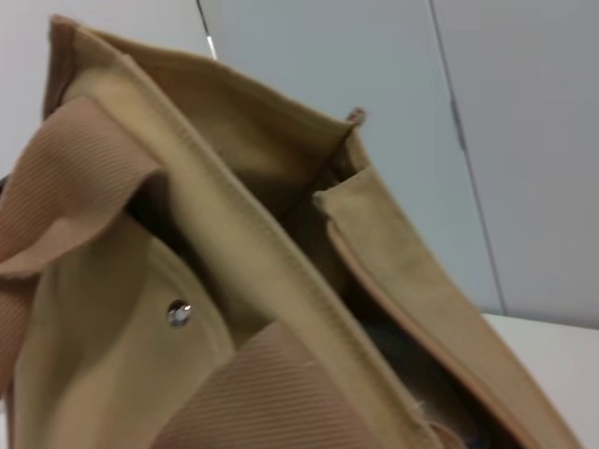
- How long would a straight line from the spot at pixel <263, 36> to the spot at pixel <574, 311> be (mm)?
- Approximately 464 millimeters.
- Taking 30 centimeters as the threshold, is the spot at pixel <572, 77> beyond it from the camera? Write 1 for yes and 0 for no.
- 1
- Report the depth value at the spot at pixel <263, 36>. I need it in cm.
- 69.8 centimeters or so.
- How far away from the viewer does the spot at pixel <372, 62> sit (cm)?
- About 56.9 centimeters from the camera.
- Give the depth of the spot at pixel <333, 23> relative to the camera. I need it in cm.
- 59.5 centimeters, roughly.
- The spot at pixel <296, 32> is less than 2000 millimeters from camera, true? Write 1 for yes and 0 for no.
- 1
